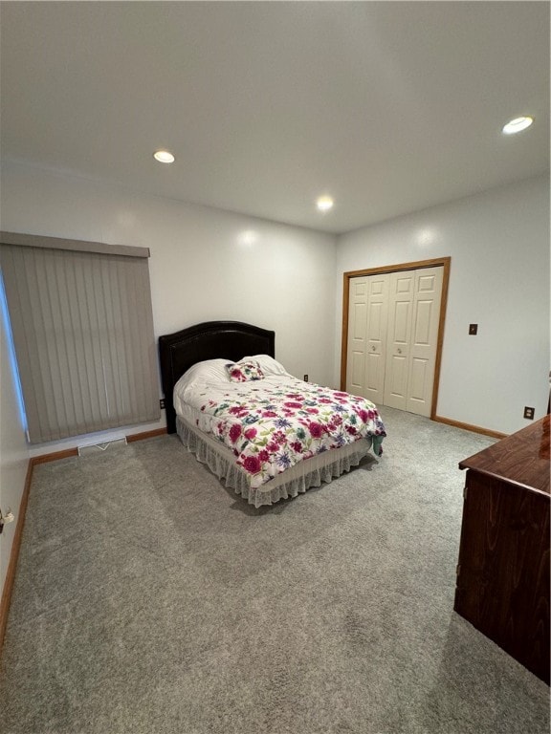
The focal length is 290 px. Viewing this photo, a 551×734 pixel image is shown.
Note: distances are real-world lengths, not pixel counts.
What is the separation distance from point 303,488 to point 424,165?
2.85 metres

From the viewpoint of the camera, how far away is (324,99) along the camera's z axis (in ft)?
5.67

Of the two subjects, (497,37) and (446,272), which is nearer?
(497,37)

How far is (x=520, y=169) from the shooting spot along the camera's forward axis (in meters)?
2.58

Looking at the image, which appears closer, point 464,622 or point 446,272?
point 464,622

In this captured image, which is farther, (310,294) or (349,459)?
(310,294)

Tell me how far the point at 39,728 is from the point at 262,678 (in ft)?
2.42

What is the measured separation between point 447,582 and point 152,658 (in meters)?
1.39

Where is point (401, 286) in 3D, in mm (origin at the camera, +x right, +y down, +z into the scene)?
(1652, -1061, 3861)

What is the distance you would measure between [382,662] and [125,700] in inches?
37.3

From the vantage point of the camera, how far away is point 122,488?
2305mm

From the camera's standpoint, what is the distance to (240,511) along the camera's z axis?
6.63ft

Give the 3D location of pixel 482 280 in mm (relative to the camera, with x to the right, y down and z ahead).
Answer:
(2191, -916, 3111)

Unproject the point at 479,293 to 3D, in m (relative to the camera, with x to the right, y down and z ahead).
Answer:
(2.18, -0.78, 3.14)

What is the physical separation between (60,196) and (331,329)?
3.71 metres

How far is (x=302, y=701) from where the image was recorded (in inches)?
40.6

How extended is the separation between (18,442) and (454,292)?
172 inches

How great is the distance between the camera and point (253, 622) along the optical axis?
1294mm

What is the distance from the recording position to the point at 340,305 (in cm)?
474

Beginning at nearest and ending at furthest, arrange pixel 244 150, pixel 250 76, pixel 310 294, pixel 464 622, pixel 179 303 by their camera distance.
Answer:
pixel 464 622 → pixel 250 76 → pixel 244 150 → pixel 179 303 → pixel 310 294

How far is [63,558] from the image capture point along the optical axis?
1648mm

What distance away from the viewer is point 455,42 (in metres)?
1.36

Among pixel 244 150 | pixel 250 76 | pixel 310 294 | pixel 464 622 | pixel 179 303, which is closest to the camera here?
pixel 464 622
